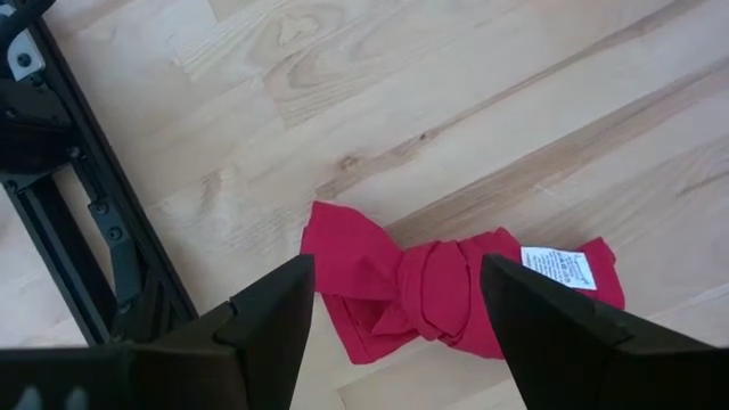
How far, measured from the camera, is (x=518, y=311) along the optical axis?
0.085 metres

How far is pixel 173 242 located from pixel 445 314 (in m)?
0.209

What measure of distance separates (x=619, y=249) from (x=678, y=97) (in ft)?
0.363

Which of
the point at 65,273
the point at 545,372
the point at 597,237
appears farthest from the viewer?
the point at 65,273

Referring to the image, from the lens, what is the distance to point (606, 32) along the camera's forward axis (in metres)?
0.249

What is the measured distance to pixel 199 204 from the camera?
0.278 m

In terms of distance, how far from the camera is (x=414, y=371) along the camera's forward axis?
0.901 ft

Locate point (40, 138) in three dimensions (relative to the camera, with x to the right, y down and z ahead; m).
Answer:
(-0.209, -0.045, 0.233)

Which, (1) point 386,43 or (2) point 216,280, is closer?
(1) point 386,43

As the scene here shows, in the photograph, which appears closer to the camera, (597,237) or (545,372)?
(545,372)

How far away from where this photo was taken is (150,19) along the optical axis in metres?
0.271

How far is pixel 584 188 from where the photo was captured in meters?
0.256

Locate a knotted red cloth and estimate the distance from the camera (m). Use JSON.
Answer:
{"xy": [422, 289], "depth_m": 0.222}

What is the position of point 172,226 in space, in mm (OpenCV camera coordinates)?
(-149, 14, 281)

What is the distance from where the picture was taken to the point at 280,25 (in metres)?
0.264

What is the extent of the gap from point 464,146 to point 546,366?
20.4 cm

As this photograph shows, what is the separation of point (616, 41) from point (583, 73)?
0.030 metres

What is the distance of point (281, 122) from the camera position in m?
0.269
